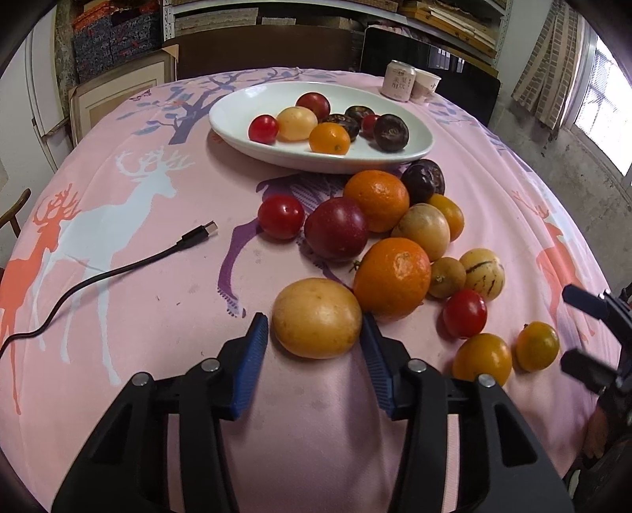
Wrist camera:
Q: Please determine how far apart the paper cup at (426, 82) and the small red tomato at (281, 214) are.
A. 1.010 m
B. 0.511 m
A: B. 0.511 m
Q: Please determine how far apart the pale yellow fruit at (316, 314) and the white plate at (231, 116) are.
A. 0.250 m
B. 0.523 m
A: A. 0.250 m
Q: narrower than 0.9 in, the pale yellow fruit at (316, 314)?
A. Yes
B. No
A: B. No
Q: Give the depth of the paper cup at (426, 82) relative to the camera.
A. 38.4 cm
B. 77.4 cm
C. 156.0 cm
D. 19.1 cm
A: A. 38.4 cm
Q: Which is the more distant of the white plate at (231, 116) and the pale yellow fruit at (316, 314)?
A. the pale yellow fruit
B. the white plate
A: B. the white plate
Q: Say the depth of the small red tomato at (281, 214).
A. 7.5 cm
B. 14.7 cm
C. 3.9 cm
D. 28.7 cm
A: B. 14.7 cm
